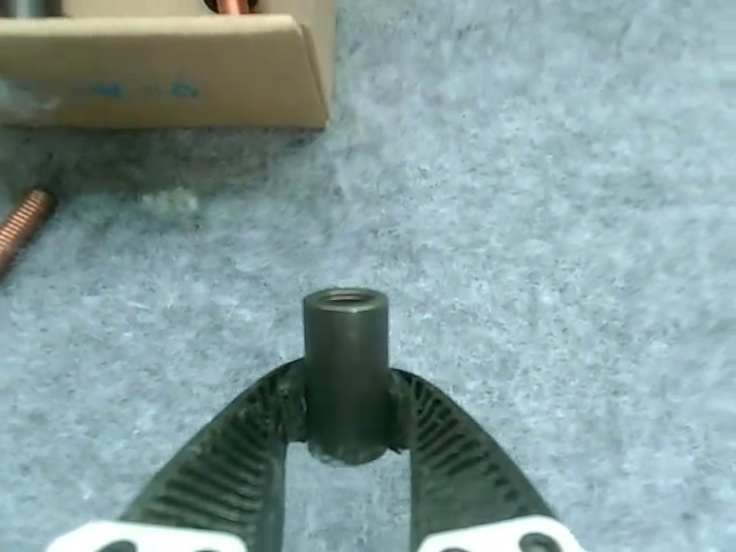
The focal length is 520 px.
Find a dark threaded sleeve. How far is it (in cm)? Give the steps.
Position in the image: (344, 369)
Endpoints: (305, 378), (390, 373)
Size in pixels = sqrt((390 - 305)^2 + (378 - 373)^2) = 85 px
Actual size: about 1.9 cm
Distance = focal length * actual size / size in pixels = 520 * 1.9 / 85 = 11.6 cm
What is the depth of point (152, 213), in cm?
16.9
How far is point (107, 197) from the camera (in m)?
0.171
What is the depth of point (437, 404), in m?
0.109
